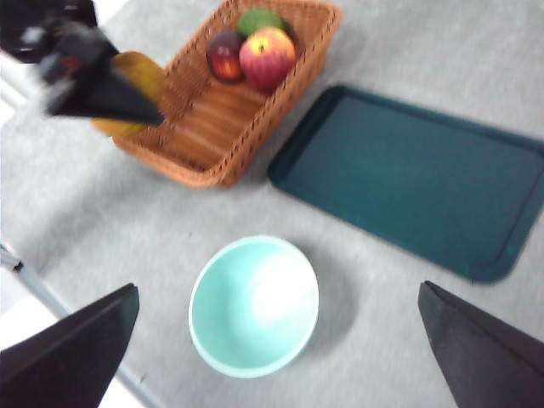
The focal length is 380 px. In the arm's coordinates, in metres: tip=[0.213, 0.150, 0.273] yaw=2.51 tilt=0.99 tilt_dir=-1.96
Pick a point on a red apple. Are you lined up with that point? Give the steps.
Red apple: pixel (268, 55)
Spot straight below the gripper: (378, 392)
Offset right in the picture ≈ -0.069 m
Offset up in the picture ≈ 0.348 m
Picture right, in the arm's axes = (cos(yaw), sin(yaw)) = (cos(2.51), sin(2.51)) = (-0.807, 0.590)
Picture up, in the arm's axes = (-sin(yaw), cos(yaw)) = (-0.590, -0.807)
Move = offset right × picture right + offset up × picture up = -0.069 × (-0.807, 0.590) + 0.348 × (-0.590, -0.807) = (-0.150, -0.322) m
Target = tip + move = (0.213, 0.150) + (-0.150, -0.322) = (0.063, -0.172) m
Distance to move = √((-0.150)² + (-0.322)²) = 0.355 m
Lined up (within 0.02 m)? 0.355 ≥ 0.02, so no
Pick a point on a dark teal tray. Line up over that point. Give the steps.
Dark teal tray: pixel (417, 183)
Spot straight below the gripper: (378, 392)
Offset right in the picture ≈ 0.067 m
Offset up in the picture ≈ 0.191 m
Picture right, in the arm's axes = (cos(yaw), sin(yaw)) = (cos(2.51), sin(2.51)) = (-0.807, 0.590)
Picture up, in the arm's axes = (-sin(yaw), cos(yaw)) = (-0.590, -0.807)
Move = offset right × picture right + offset up × picture up = 0.067 × (-0.807, 0.590) + 0.191 × (-0.590, -0.807) = (-0.167, -0.115) m
Target = tip + move = (0.213, 0.150) + (-0.167, -0.115) = (0.046, 0.035) m
Distance to move = √((-0.167)² + (-0.115)²) = 0.203 m
Lined up already (within 0.02 m)? 0.203 ≥ 0.02, so no
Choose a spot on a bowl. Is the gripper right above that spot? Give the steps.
Bowl: pixel (253, 307)
Spot straight below the gripper: (378, 392)
Offset right in the picture ≈ -0.112 m
Offset up in the picture ≈ 0.080 m
Picture right, in the arm's axes = (cos(yaw), sin(yaw)) = (cos(2.51), sin(2.51)) = (-0.807, 0.590)
Picture up, in the arm's axes = (-sin(yaw), cos(yaw)) = (-0.590, -0.807)
Move = offset right × picture right + offset up × picture up = -0.112 × (-0.807, 0.590) + 0.080 × (-0.590, -0.807) = (0.043, -0.131) m
Target = tip + move = (0.213, 0.150) + (0.043, -0.131) = (0.256, 0.019) m
Distance to move = √(0.043² + (-0.131)²) = 0.138 m
Lined up (within 0.02 m)? 0.138 ≥ 0.02, so no
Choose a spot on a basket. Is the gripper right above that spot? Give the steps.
Basket: pixel (229, 110)
Spot straight below the gripper: (378, 392)
Offset right in the picture ≈ -0.147 m
Offset up in the picture ≈ 0.346 m
Picture right, in the arm's axes = (cos(yaw), sin(yaw)) = (cos(2.51), sin(2.51)) = (-0.807, 0.590)
Picture up, in the arm's axes = (-sin(yaw), cos(yaw)) = (-0.590, -0.807)
Move = offset right × picture right + offset up × picture up = -0.147 × (-0.807, 0.590) + 0.346 × (-0.590, -0.807) = (-0.086, -0.366) m
Target = tip + move = (0.213, 0.150) + (-0.086, -0.366) = (0.127, -0.216) m
Distance to move = √((-0.086)² + (-0.366)²) = 0.376 m
Lined up (within 0.02 m)? 0.376 ≥ 0.02, so no
